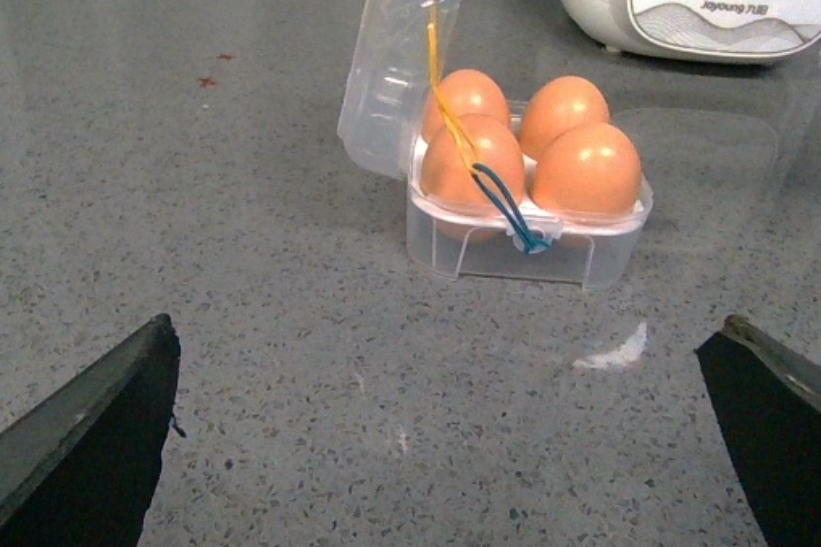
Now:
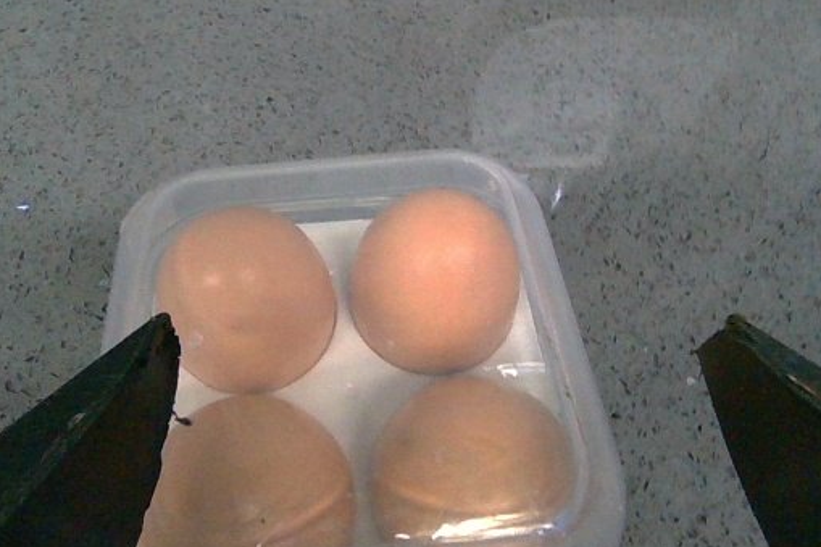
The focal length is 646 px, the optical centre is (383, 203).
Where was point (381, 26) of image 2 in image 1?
[525, 85]
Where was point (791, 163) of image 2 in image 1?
[794, 163]
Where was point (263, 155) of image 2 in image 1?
hidden
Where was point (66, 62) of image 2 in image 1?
[339, 79]
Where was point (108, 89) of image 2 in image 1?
hidden
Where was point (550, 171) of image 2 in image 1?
hidden
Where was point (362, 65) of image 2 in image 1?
[513, 97]
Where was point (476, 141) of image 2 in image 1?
hidden
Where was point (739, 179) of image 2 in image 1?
[757, 165]
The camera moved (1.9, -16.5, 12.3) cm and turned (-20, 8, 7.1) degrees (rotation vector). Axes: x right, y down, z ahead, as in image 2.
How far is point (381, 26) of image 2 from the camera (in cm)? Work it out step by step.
Match in image 1: (525, 85)
Lens distortion: small
Corrected for the turn = (525, 85) rotated by (20, -8, -7.1) degrees = (413, -184)
Parallax in y = -184 - 26 = -210 px
Pixels from centre = -184 - 203 = -387 px
Depth = (focal length * move down - pixels from centre * move ahead) / parallax = (646 * (-16.5) - (-387) * 12.3) / (-210) = (-10659 - (-4760.1)) / (-210) = -5898.9 / (-210) = 28.1 cm
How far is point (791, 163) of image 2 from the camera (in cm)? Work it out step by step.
Match in image 1: (794, 163)
Lens distortion: small
Corrected for the turn = (794, 163) rotated by (20, -8, -7.1) degrees = (687, -114)
Parallax in y = -114 - 163 = -277 px
Pixels from centre = -114 - 203 = -317 px
Depth = (focal length * move down - pixels from centre * move ahead) / parallax = (646 * (-16.5) - (-317) * 12.3) / (-277) = (-10659 - (-3899.1)) / (-277) = -6759.9 / (-277) = 24.4 cm
